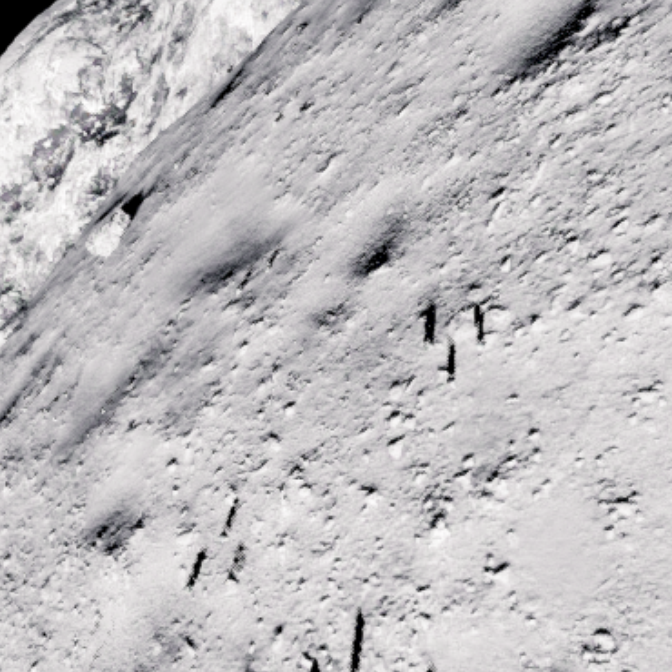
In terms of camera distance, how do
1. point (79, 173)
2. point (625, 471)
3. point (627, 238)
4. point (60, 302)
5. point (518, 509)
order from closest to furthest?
1. point (625, 471)
2. point (518, 509)
3. point (627, 238)
4. point (60, 302)
5. point (79, 173)

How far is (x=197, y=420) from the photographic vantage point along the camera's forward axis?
350 cm

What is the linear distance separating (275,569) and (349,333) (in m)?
1.23

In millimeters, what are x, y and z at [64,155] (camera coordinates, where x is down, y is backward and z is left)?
(-2651, -8921, 4111)

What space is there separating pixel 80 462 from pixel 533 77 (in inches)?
149

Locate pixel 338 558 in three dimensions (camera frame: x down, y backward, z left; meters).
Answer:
(0.95, -2.36, -0.01)

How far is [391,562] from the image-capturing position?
2212 mm

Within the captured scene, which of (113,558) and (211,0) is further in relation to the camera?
(211,0)

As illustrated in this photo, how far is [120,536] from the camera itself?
3381 millimetres

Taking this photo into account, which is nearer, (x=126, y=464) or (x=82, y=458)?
(x=126, y=464)

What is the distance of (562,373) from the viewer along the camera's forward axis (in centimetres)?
219

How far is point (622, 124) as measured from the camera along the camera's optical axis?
2.65 meters

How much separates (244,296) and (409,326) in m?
1.46

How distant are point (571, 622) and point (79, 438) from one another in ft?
12.5

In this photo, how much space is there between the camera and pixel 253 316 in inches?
145

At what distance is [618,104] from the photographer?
2.73 m

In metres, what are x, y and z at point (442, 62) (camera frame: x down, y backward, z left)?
(-1.60, -3.79, -0.62)

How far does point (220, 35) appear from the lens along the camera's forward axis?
694 cm

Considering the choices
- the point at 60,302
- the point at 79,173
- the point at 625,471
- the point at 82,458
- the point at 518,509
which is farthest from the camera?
the point at 79,173

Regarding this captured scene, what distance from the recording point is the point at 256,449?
119 inches

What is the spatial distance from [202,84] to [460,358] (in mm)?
5927

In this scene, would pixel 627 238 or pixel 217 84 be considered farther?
pixel 217 84

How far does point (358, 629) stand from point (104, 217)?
6646 millimetres
